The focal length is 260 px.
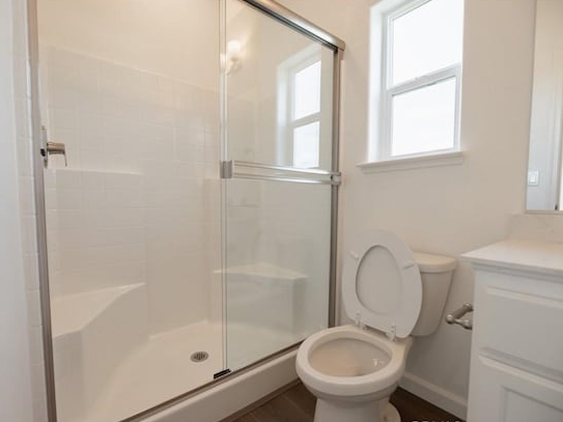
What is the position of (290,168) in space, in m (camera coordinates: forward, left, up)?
(1.55, -0.05, 0.24)

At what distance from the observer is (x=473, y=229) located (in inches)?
48.5

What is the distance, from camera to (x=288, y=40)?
5.12 ft

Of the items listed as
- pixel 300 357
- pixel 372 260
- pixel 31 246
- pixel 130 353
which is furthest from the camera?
pixel 130 353

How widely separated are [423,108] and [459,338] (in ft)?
3.83

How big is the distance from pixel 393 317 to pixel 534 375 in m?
0.52

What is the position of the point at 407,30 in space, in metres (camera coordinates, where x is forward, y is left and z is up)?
(1.56, -0.70, 1.01)

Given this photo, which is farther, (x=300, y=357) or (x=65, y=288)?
(x=65, y=288)

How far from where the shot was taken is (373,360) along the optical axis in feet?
3.94

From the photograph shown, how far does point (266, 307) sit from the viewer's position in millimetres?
1580

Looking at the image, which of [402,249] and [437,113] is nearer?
[402,249]

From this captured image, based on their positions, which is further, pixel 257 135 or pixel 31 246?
pixel 257 135

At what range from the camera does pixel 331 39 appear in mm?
1624

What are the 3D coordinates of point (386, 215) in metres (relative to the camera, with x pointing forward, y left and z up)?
(1.52, -0.58, -0.03)

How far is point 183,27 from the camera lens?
6.14 ft

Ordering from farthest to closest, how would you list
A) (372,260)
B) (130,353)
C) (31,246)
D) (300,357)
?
1. (130,353)
2. (372,260)
3. (300,357)
4. (31,246)

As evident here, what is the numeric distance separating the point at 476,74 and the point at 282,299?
1478mm

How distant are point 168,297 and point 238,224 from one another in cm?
86

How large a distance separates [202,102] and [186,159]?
18.0 inches

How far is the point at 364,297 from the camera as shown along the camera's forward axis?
50.9 inches

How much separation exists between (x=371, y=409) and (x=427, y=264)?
614 millimetres

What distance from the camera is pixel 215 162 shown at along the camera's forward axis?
2.03 meters

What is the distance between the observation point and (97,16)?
1.52 metres
